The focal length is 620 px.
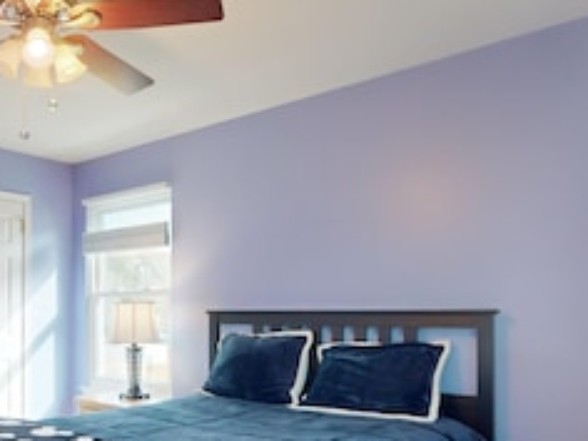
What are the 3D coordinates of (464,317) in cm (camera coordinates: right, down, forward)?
(71, 46, 298)

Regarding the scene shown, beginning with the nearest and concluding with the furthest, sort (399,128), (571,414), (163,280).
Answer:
(571,414)
(399,128)
(163,280)

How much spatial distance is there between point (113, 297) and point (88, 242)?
1.50ft

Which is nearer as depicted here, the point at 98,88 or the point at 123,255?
the point at 98,88

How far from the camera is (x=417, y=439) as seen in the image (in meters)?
2.36

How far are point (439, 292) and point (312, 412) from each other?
816 mm

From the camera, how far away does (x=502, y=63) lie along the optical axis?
3.11 metres

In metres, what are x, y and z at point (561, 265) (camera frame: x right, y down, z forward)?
(1.04, 0.21, 2.87)

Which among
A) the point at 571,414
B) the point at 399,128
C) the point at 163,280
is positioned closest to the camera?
the point at 571,414

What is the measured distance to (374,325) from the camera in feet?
10.5

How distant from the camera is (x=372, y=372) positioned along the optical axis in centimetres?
288

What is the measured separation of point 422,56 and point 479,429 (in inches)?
66.9

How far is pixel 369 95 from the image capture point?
341 centimetres

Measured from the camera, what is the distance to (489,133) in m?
3.10

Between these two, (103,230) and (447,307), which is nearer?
(447,307)

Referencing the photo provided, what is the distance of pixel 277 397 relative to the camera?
3.04 metres

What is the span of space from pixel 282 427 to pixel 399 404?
568 millimetres

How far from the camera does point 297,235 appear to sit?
3556mm

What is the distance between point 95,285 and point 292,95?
6.73 ft

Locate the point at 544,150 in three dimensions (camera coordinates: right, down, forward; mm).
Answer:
(979, -257, 2978)

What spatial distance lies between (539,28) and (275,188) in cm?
140

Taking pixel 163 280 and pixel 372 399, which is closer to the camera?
pixel 372 399

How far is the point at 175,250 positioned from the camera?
13.2ft
